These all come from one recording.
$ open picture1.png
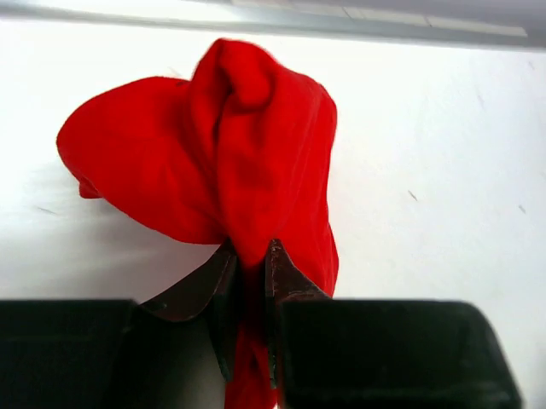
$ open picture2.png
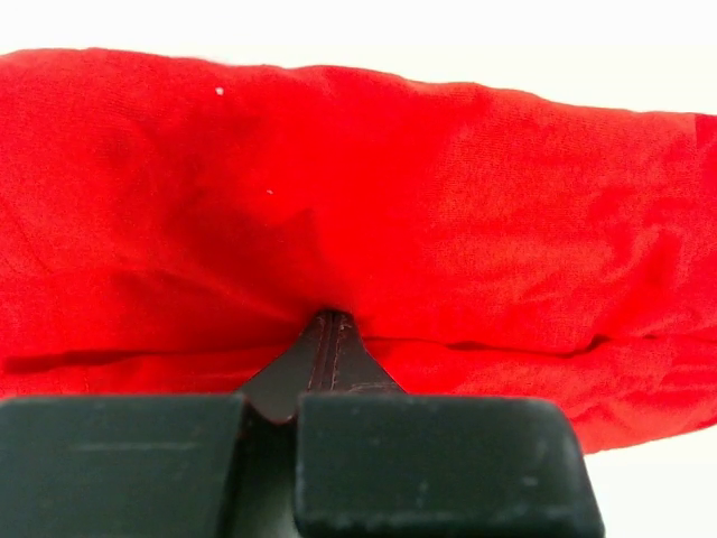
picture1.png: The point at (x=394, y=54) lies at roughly 35.8 centimetres from the camera.
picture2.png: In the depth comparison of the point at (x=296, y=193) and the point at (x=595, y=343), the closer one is the point at (x=296, y=193).
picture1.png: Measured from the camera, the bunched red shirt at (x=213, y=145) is 11.4 centimetres away.
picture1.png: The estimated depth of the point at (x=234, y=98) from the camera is 11.2 centimetres.
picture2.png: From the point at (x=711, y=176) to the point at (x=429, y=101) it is 10.4 centimetres.
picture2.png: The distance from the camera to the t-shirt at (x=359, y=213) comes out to 12.9 centimetres.
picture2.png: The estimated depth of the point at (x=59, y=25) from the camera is 9.9 centimetres.
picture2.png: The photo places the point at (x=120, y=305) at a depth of 13.1 centimetres.
